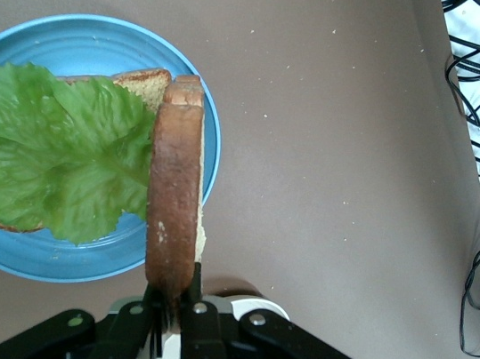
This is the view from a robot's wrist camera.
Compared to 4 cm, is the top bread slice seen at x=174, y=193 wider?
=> no
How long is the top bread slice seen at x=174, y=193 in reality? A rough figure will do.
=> approximately 9 cm
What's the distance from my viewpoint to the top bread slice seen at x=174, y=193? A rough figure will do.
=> approximately 12 cm
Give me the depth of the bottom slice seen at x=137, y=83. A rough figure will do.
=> approximately 24 cm
